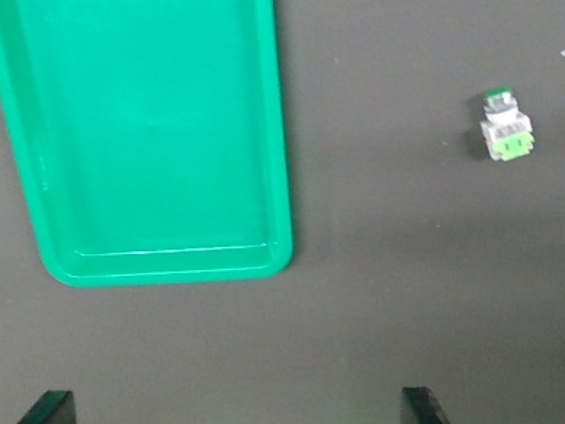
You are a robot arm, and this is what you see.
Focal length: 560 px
Question: The green button seen at <507, 129>: how long?
Answer: 6 cm, roughly.

Question: Looking at the picture, what's the actual width of the green button seen at <507, 129>?
Answer: I'd put it at 4 cm.

Question: Along the viewing direction, how far away is the green tray seen at <144, 109>?
Answer: It's about 55 cm away.

